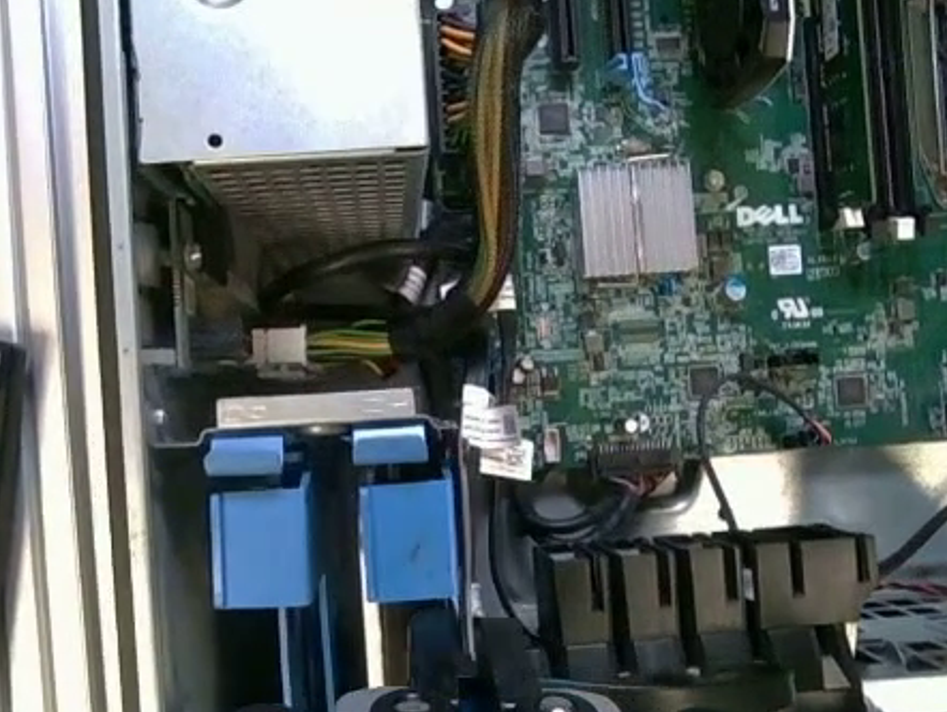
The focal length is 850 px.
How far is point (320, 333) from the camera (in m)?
0.252
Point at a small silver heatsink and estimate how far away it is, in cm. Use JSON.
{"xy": [639, 228], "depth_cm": 32.3}
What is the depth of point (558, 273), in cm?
33.0
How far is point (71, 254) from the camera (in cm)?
35.1
